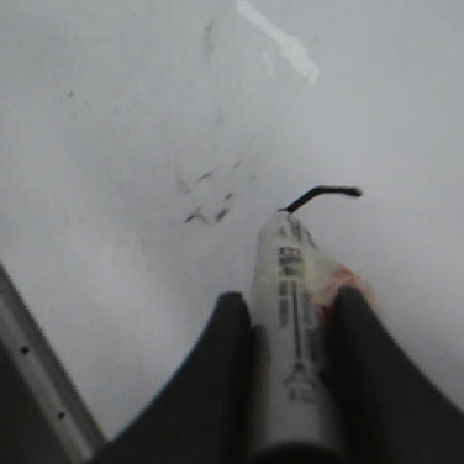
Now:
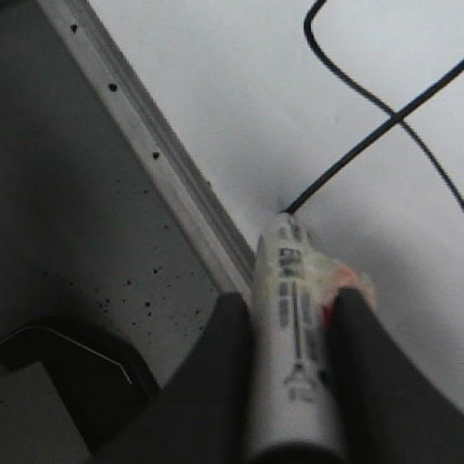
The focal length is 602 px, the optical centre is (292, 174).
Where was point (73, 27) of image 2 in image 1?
out of view
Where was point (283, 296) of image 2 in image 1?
moved
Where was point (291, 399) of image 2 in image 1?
moved
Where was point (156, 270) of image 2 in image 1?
hidden
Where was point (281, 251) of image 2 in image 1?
moved
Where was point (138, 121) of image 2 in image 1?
[46, 383]
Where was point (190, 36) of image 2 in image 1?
[91, 311]
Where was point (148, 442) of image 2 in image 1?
on the gripper
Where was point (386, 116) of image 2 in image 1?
hidden
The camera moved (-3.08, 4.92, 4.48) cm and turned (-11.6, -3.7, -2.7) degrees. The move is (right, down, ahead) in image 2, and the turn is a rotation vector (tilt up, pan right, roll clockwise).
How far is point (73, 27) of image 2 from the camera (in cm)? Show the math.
Same point in image 1: out of view, so can't triangulate
Depth ≈ 24.0 cm
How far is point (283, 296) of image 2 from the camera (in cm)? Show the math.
Same point in image 1: it moved, so can't triangulate
Depth ≈ 11.5 cm
